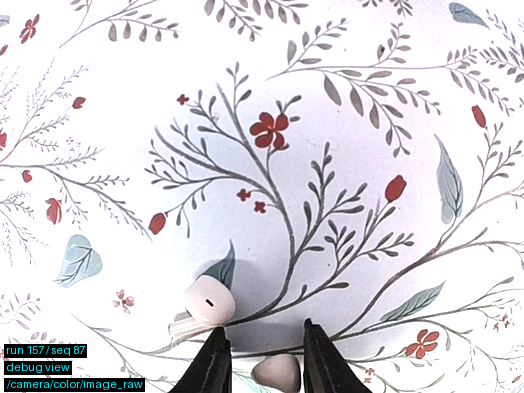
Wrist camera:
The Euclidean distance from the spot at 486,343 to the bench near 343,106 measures thirteen centimetres.
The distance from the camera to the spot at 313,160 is nine centimetres.
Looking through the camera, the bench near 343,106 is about nine centimetres away.
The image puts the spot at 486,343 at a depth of nine centimetres.
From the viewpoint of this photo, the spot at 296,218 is nine centimetres away.
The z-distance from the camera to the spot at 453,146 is nine centimetres.
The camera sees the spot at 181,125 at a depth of nine centimetres.
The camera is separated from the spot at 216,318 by nine centimetres.
